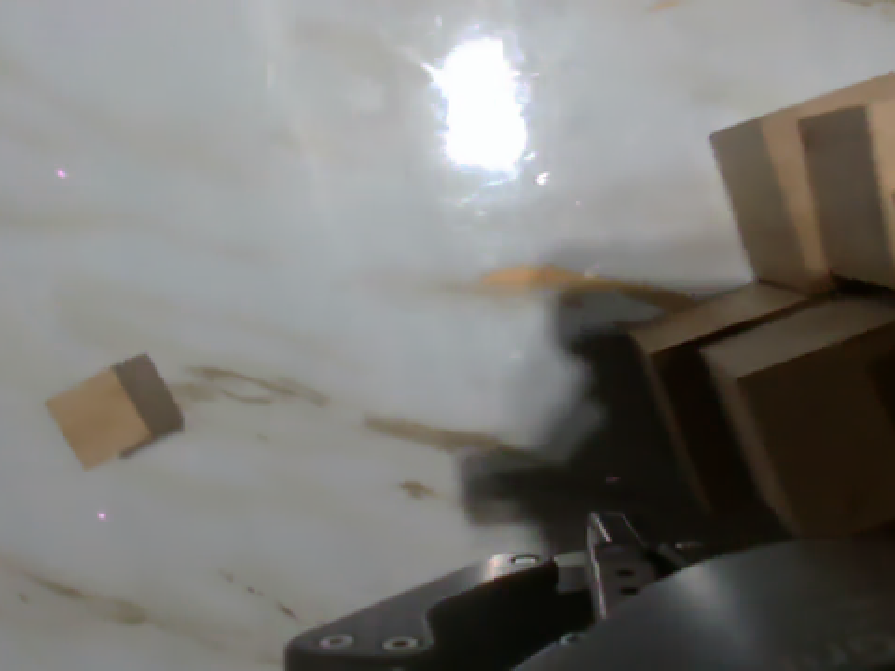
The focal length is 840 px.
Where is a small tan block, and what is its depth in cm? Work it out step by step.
Position in the image: (114, 412)
Opposite edges: (96, 375), (133, 448)
Apparent size = sqrt((133 - 96)**2 + (448 - 375)**2) = 82 px
Physical size ~ 3.0 cm
Distance from the camera = focal length * physical size / apparent size = 840 * 3.0 / 82 = 30.7 cm
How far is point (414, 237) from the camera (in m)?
0.326
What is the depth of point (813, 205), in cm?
25.6
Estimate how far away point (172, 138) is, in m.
0.325
